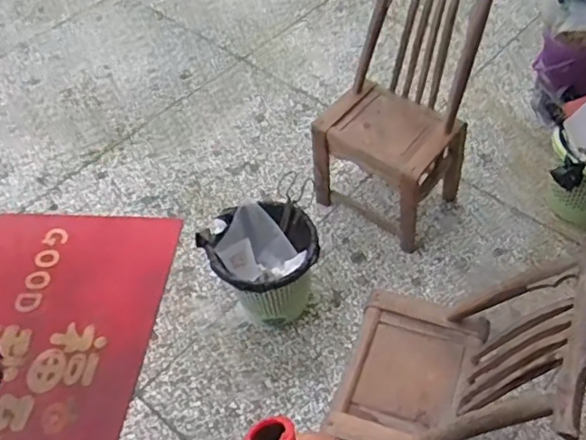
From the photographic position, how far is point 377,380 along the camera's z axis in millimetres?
1261

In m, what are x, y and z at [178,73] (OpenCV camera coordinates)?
(-0.455, -0.584, 2.487)

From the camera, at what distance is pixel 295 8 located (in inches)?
109.06

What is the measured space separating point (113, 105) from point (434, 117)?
125.2 centimetres

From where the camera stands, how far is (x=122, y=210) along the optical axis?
79.84 inches

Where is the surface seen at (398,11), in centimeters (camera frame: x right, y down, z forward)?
(44.5, -87.4, 254.1)

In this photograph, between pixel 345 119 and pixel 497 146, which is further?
pixel 497 146

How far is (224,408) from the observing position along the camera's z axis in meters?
1.58

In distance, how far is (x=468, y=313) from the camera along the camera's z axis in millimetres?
1284

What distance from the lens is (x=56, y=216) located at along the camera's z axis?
6.560 feet

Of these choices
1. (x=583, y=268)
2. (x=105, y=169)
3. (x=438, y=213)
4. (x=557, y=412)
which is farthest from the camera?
(x=105, y=169)

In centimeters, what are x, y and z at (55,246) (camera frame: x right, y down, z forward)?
(-72.7, 8.3, 193.6)

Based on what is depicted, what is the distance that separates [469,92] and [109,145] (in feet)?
4.51

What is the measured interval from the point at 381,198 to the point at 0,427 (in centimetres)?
125.6

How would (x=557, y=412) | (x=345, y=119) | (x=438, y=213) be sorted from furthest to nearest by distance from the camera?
(x=438, y=213) → (x=345, y=119) → (x=557, y=412)

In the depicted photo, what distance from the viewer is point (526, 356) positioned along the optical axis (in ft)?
3.30

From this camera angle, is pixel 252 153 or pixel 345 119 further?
pixel 252 153

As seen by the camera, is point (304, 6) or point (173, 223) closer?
point (173, 223)

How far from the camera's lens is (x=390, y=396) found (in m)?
1.23

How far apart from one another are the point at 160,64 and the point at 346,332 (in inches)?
56.47

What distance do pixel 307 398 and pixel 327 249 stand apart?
0.50m

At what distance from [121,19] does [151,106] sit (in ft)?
2.12

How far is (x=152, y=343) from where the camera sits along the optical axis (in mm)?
1708
